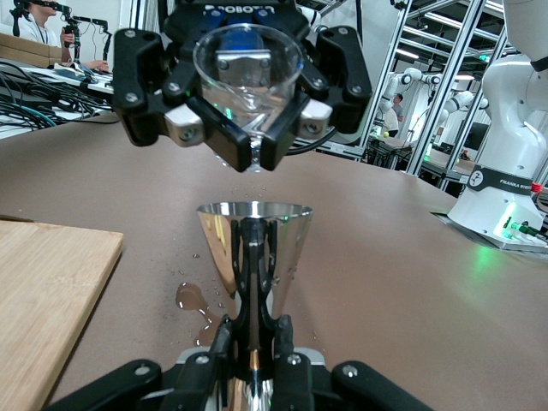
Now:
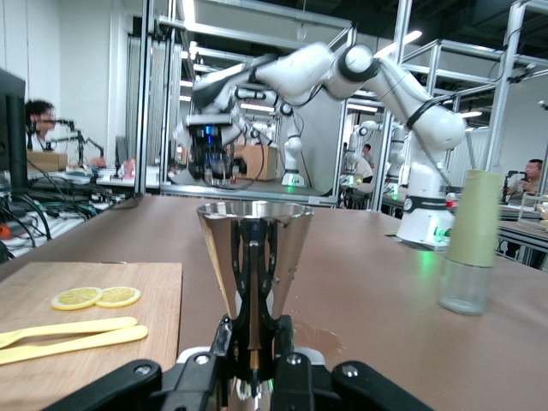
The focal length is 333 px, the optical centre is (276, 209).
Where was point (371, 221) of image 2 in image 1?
[406, 188]
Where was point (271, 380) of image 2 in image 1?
moved
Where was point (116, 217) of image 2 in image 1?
[77, 132]
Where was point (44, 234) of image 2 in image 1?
out of view
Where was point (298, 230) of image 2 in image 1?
moved
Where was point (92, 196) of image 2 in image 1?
[61, 101]
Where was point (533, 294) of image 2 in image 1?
out of view
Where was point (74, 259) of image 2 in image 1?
out of view
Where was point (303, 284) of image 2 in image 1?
[326, 301]
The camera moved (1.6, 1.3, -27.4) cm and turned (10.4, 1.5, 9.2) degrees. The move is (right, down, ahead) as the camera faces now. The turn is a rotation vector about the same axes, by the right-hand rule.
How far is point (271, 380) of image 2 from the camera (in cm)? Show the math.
In image 1: it moved, so can't triangulate
Depth ≈ 13.6 cm
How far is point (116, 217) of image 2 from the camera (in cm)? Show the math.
In image 1: (77, 132)
Lens distortion: small
Corrected for the turn = (77, 132) rotated by (-10.4, -1.5, -9.2) degrees = (63, 226)
Parallax in x = 63 - 116 = -53 px
Pixels from centre = 63 - 276 = -213 px
Depth = (focal length × move right - pixels from centre × move ahead) / parallax = (333 × 1.6 - (-213) × (-27.4)) / (-53) = (532.8 - 5836.2) / (-53) = -5303.4 / (-53) = 100.1 cm
